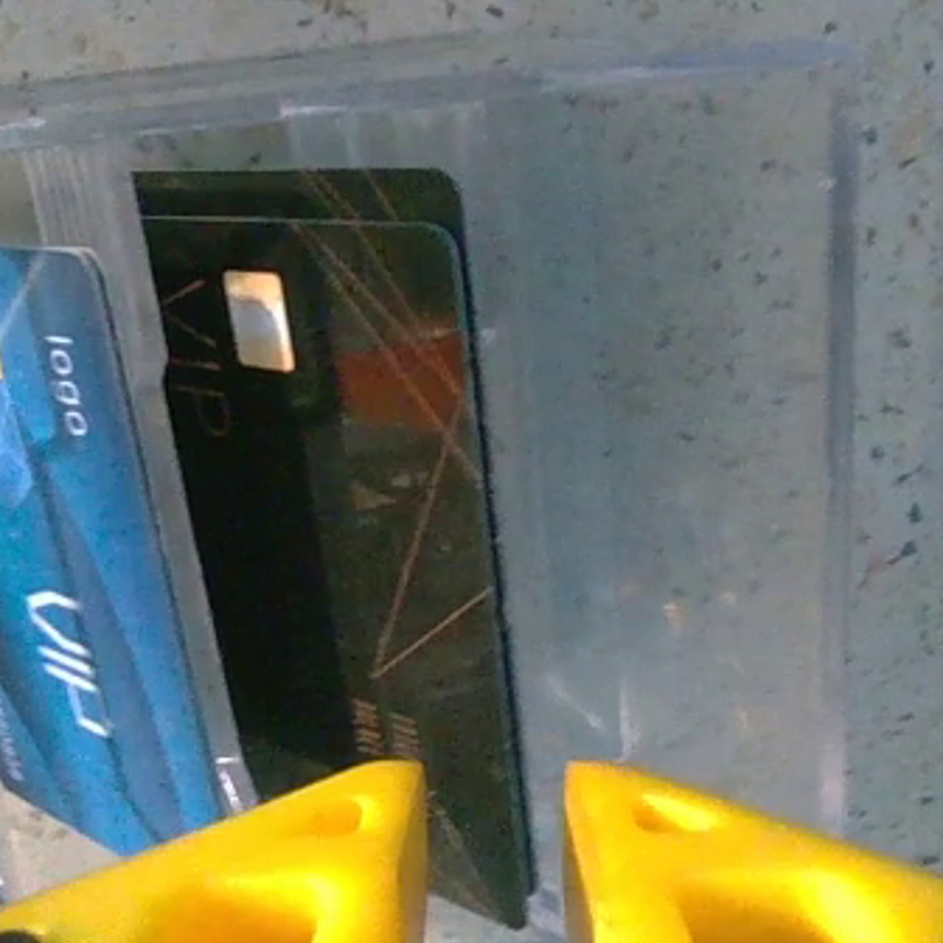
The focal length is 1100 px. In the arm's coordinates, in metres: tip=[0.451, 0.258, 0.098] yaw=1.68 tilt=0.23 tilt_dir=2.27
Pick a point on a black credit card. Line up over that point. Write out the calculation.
Black credit card: pixel (349, 537)
Going straight down, the gripper lands at: (443, 647)
Gap right in the picture: about -0.009 m
Gap up in the picture: about 0.010 m
Picture right, in the arm's axes = (cos(yaw), sin(yaw)) = (cos(1.68), sin(1.68)) = (-0.109, 0.994)
Picture up, in the arm's axes = (-sin(yaw), cos(yaw)) = (-0.994, -0.109)
Move = gap right * picture right + gap up * picture up = -0.009 * (-0.109, 0.994) + 0.010 * (-0.994, -0.109) = (-0.009, -0.010) m
Goal = tip + move = (0.451, 0.258) + (-0.009, -0.010) = (0.442, 0.248) m
Length of the move = sqrt((-0.009)^2 + (-0.010)^2) = 0.013 m
Lined up before the move (within 0.02 m)? 0.013 < 0.02, so yes
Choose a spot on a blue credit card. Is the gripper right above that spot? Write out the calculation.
Blue credit card: pixel (40, 537)
Going straight down, the gripper lands at: (443, 647)
Gap right in the picture: about -0.045 m
Gap up in the picture: about 0.006 m
Picture right, in the arm's axes = (cos(yaw), sin(yaw)) = (cos(1.68), sin(1.68)) = (-0.109, 0.994)
Picture up, in the arm's axes = (-sin(yaw), cos(yaw)) = (-0.994, -0.109)
Move = gap right * picture right + gap up * picture up = -0.045 * (-0.109, 0.994) + 0.006 * (-0.994, -0.109) = (-0.001, -0.045) m
Goal = tip + move = (0.451, 0.258) + (-0.001, -0.045) = (0.450, 0.213) m
Length of the move = sqrt((-0.001)^2 + (-0.045)^2) = 0.045 m
Lined up (within 0.02 m)? 0.045 >= 0.02, so no
